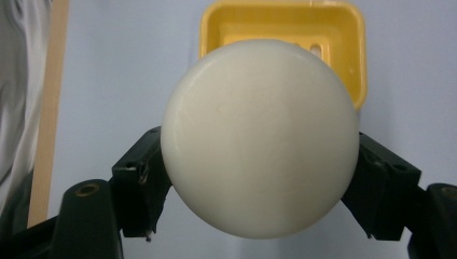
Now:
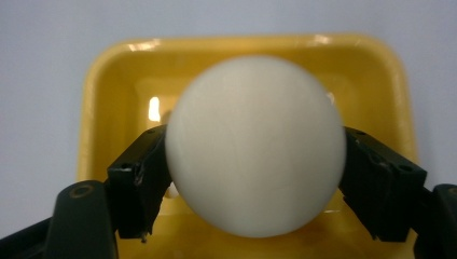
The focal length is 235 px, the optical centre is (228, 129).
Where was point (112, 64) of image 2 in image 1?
[213, 12]
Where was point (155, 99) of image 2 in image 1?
[227, 37]
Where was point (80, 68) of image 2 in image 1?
[177, 19]
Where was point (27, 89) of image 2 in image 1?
[145, 31]
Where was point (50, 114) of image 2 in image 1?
[160, 47]
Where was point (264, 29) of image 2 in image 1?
out of view
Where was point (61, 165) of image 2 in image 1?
[168, 76]
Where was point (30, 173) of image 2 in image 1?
[150, 80]
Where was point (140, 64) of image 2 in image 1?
[226, 14]
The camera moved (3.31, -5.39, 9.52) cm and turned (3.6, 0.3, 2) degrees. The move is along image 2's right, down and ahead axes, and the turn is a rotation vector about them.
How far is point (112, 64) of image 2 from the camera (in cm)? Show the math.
In image 1: (213, 12)
Lens distortion: small
Corrected for the turn = (213, 12) rotated by (-3.6, -0.3, -2) degrees = (208, 30)
Disparity in x = 208 - 112 = 96 px
Pixels from centre = 208 - 228 = -20 px
Depth = (focal length * move right - pixels from centre * move ahead) / disparity = (235 * 3.31 - (-20) * 9.52) / 96 = (777.85 - (-190.4)) / 96 = 968.25 / 96 = 10.1 cm
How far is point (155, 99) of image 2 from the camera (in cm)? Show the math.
In image 1: (227, 37)
Lens distortion: small
Corrected for the turn = (227, 37) rotated by (-3.6, -0.3, -2) degrees = (223, 54)
Disparity in x = 223 - 155 = 68 px
Pixels from centre = 223 - 228 = -5 px
Depth = (focal length * move right - pixels from centre * move ahead) / disparity = (235 * 3.31 - (-5) * 9.52) / 68 = (777.85 - (-47.6)) / 68 = 825.45 / 68 = 12.1 cm
